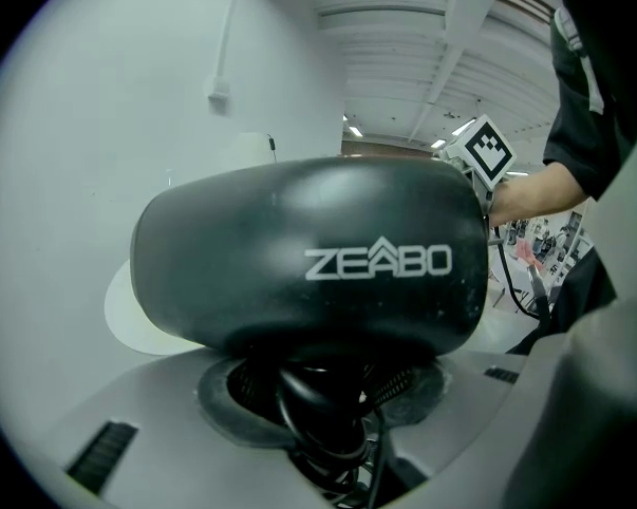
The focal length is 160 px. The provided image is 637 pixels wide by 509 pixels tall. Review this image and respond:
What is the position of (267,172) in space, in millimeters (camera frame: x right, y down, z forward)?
(-19, -30, 53)

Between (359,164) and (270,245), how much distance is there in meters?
0.04

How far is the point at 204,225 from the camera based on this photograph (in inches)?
2.03

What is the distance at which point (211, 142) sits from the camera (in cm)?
54.5

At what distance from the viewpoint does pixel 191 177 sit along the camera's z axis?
529 millimetres

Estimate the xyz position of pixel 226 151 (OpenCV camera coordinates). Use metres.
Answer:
(-0.448, -0.501, 0.633)

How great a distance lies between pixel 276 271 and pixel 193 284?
0.04 m

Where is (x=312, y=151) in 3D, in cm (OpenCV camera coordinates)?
(-6.1, -96.3, 133.4)

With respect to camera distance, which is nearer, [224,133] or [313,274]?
[313,274]

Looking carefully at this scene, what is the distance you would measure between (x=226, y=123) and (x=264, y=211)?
0.90 meters

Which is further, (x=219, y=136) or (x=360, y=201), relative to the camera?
(x=219, y=136)

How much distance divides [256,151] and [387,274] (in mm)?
782

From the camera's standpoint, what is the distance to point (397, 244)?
4.3cm

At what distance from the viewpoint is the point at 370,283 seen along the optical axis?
43mm

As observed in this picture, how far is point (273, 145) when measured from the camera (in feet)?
2.24

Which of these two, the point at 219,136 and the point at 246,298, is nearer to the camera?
the point at 246,298

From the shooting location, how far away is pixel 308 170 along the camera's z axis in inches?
2.00

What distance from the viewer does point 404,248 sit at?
0.04m

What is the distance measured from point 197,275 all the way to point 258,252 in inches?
1.08

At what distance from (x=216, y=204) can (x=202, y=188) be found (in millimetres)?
14

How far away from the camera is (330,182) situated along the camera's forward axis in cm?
4.9
